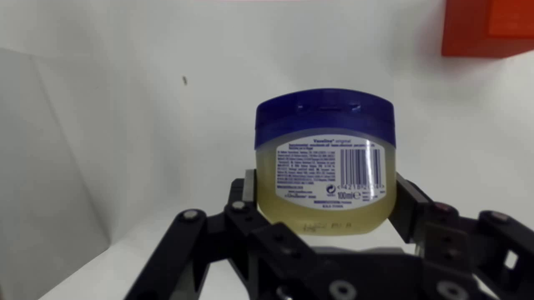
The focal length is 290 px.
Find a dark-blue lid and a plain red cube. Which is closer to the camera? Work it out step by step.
Dark-blue lid: pixel (325, 114), depth ≈ 13.1 cm
Plain red cube: pixel (492, 29), depth ≈ 16.8 cm
Compare the depths: 13.1 < 16.8
Closer: dark-blue lid
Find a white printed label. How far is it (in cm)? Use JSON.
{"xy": [306, 171], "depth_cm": 13.1}
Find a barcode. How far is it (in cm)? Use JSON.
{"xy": [361, 166], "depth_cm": 13.0}
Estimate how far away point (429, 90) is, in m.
0.223
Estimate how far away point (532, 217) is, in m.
0.229
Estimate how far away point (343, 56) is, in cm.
22.4
